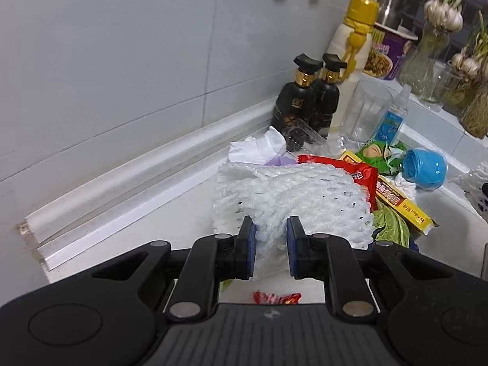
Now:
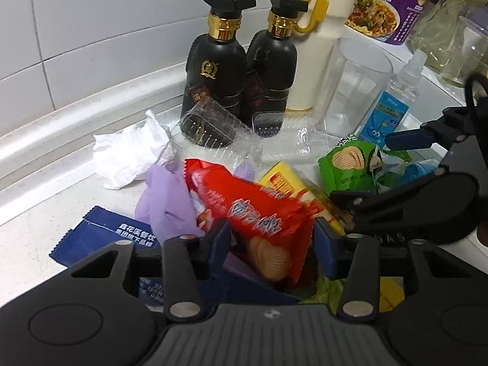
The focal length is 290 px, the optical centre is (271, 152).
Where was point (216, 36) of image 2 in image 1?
[301, 84]
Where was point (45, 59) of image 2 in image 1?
[208, 92]
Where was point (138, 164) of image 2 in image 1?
[263, 158]
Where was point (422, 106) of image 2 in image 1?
[410, 118]
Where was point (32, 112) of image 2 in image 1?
[191, 126]
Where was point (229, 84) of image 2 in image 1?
[306, 111]
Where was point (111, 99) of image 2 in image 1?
[235, 120]
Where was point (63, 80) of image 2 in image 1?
[212, 107]
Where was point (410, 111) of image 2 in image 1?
[404, 121]
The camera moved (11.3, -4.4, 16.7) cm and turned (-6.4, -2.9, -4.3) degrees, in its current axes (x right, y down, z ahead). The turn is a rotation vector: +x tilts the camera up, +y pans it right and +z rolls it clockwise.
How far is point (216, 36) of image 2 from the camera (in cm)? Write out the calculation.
In image 1: (301, 84)
Lens distortion: too large to triangulate
Depth ≈ 21.2 cm
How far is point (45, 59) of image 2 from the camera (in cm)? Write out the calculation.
In image 1: (208, 92)
Lens distortion: too large to triangulate
Depth ≈ 15.5 cm
